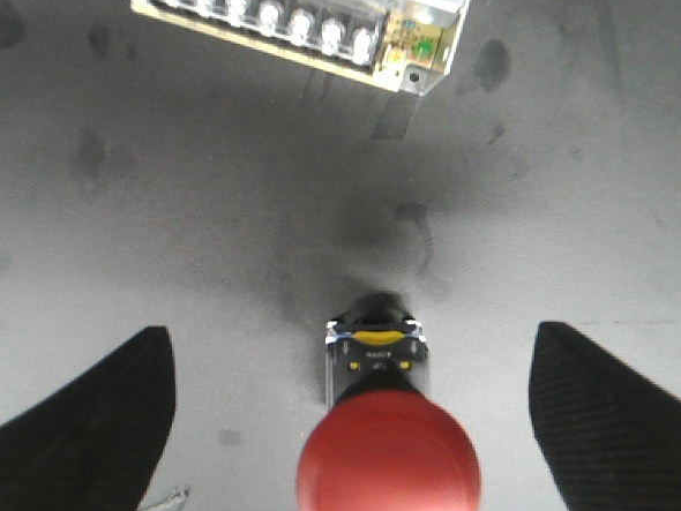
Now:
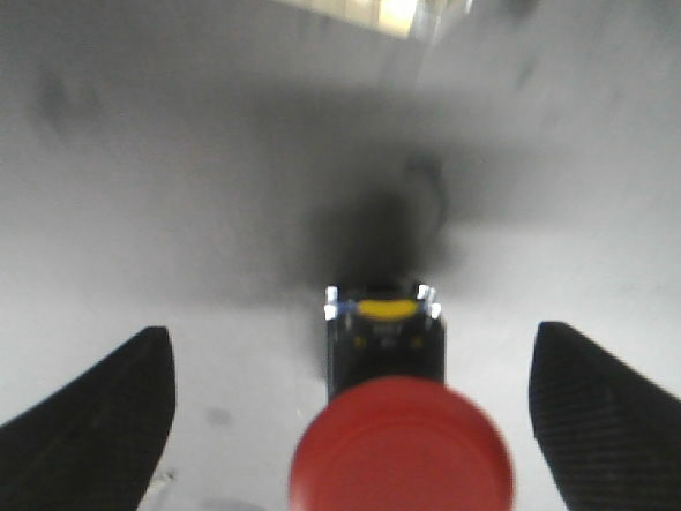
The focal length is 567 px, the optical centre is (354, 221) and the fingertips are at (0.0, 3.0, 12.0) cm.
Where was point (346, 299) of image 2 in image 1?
[344, 331]
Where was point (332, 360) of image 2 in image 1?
[331, 381]
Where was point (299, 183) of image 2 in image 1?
[303, 228]
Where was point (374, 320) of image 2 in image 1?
[367, 346]
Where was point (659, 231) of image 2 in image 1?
[616, 272]
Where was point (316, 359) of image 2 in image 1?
[318, 386]
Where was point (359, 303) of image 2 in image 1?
[355, 334]
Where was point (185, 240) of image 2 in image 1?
[202, 278]
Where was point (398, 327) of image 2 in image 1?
[388, 351]
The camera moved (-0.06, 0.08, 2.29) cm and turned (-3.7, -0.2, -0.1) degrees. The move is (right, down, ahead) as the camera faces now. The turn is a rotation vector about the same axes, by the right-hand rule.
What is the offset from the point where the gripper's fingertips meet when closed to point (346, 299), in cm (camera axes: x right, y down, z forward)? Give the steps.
In image 1: (344, 331)
Lens distortion: small
Corrected for the turn = (344, 331) rotated by (3.7, 0.2, 0.1) degrees = (346, 293)
Parallax in y = 293 - 299 = -6 px, too small to triangulate
Estimated depth: about 14.5 cm
Right of the camera = (x - centre x) * depth / focal length = (346 - 354) * 14.5 / 567 = -0.2 cm
Down from the camera = (y - centre y) * depth / focal length = (299 - 221) * 14.5 / 567 = 2.0 cm
From the fingertips = (right, down, depth) - fingertips = (-0.2, 2.0, 14.5) - (0.0, 3.0, 12.0) = (-0.2, -1.0, 2.5) cm
Would closing now pinch that exact spot? no
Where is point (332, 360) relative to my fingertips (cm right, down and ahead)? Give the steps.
In image 1: (331, 381)
Lens distortion: small
Corrected for the turn = (331, 381) rotated by (3.7, 0.2, 0.1) degrees = (333, 342)
Parallax in y = 342 - 360 = -18 px
Pixels from centre = 342 - 221 = 121 px
Depth = (focal length * move down - pixels from centre * move ahead) / parallax = (567 * 0.08 - 121 * 2.29) / (-18) = (45.36 - 277.09) / (-18) = -231.73 / (-18) = 12.9 cm
Right of the camera = (x - centre x) * depth / focal length = (332 - 354) * 12.9 / 567 = -0.5 cm
Down from the camera = (y - centre y) * depth / focal length = (360 - 221) * 12.9 / 567 = 3.2 cm
From the fingertips = (right, down, depth) - fingertips = (-0.5, 3.2, 12.9) - (0.0, 3.0, 12.0) = (-0.5, 0.2, 0.9) cm
Would closing now pinch that exact spot? maybe
